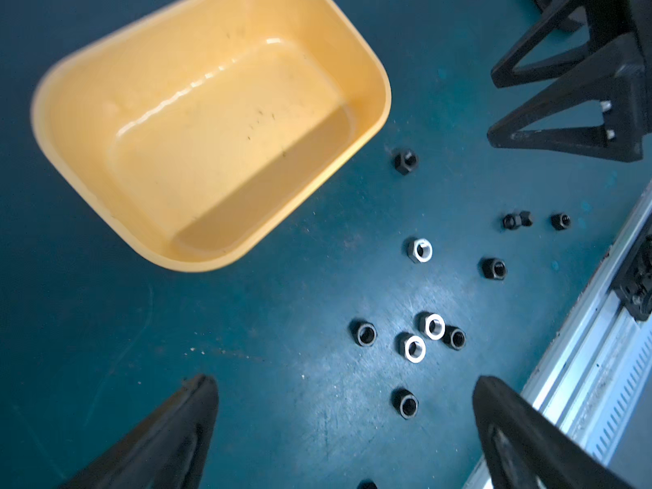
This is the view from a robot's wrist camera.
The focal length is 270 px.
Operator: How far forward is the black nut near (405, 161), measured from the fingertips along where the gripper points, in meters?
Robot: 0.256 meters
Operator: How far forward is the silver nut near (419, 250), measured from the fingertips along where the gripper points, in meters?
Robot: 0.206 meters
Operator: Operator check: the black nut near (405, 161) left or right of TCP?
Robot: Right
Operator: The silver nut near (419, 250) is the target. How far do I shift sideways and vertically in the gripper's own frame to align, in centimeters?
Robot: 8.3 centimeters to the right and 6.4 centimeters down
